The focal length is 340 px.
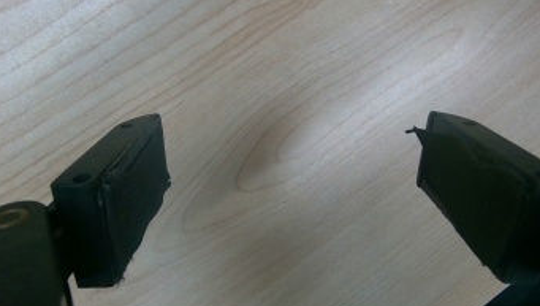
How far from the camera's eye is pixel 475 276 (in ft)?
0.582

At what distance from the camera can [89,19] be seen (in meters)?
0.135

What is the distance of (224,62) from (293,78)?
0.101 feet

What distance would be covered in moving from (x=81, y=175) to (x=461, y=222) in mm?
89

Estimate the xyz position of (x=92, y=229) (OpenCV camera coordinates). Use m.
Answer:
(-0.036, 0.015, 0.070)

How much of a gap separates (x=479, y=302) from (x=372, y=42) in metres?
0.144

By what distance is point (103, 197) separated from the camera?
0.068m

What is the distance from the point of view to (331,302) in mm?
168

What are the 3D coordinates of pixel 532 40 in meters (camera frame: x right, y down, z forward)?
(0.127, -0.054, 0.162)

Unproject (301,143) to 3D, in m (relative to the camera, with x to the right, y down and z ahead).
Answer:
(0.014, -0.004, 0.154)

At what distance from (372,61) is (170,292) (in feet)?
0.453

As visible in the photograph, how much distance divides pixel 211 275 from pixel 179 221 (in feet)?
0.095

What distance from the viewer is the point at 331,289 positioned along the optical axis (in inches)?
6.57

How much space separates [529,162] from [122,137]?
9.4cm

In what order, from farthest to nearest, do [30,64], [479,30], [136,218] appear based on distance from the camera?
[479,30] > [30,64] > [136,218]

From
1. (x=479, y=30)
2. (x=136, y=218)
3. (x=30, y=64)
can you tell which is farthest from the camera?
(x=479, y=30)

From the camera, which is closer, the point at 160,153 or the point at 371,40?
the point at 160,153

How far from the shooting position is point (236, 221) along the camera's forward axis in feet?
0.511

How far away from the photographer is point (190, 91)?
0.473 ft

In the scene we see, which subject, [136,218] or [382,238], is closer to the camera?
[136,218]

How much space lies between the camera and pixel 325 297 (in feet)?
0.548

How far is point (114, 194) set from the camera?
71 mm

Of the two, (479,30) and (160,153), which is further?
(479,30)
